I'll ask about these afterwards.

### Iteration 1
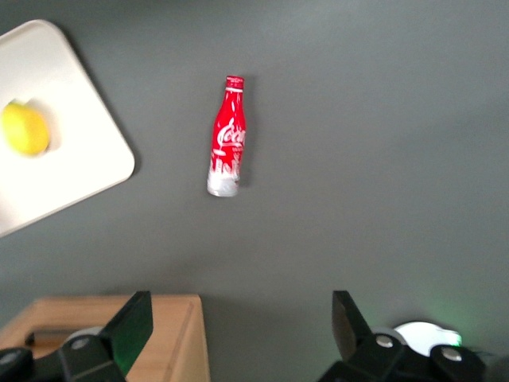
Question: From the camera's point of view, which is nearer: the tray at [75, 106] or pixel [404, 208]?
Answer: tray at [75, 106]

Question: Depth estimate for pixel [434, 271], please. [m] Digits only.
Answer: 0.597

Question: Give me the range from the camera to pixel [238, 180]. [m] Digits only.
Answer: 0.507


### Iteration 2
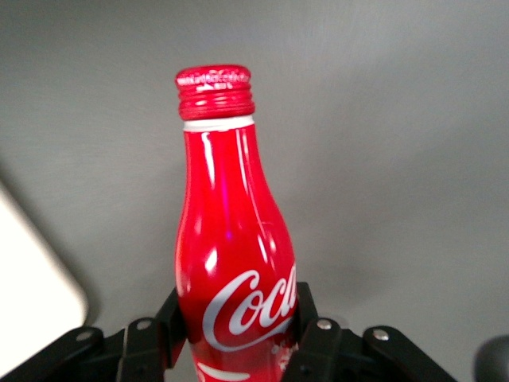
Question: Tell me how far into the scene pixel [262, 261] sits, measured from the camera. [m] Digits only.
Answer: 0.112

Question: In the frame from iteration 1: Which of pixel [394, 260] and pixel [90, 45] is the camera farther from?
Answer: pixel [394, 260]


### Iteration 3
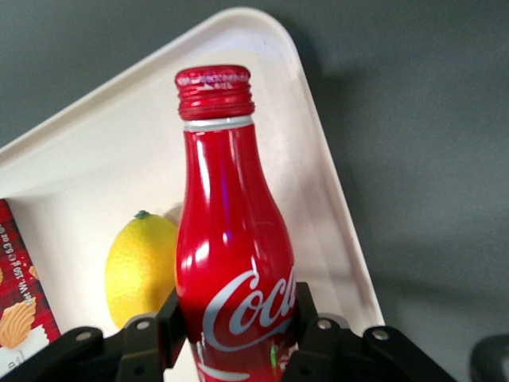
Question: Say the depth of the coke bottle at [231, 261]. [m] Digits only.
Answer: 0.109

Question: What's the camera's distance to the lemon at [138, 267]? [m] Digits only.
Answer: 0.163

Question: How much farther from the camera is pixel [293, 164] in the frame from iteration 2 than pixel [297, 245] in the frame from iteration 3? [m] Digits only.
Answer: 0.069


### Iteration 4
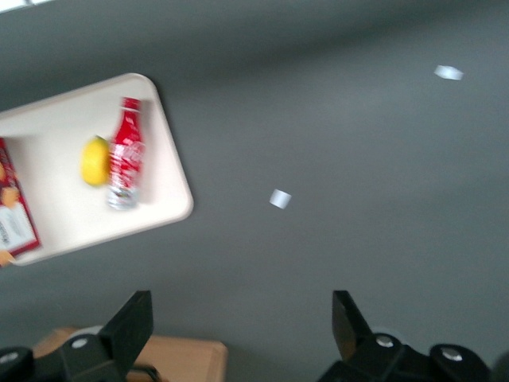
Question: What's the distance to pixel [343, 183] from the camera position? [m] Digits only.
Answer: 0.570

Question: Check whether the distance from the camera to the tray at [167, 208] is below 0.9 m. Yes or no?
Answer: yes

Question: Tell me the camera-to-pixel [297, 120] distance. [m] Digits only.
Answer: 0.551

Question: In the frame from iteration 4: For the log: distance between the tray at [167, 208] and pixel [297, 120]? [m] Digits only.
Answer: 0.288

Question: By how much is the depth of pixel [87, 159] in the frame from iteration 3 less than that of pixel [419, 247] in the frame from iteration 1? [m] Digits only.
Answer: 0.355

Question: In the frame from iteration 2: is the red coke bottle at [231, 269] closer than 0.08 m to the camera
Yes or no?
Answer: no

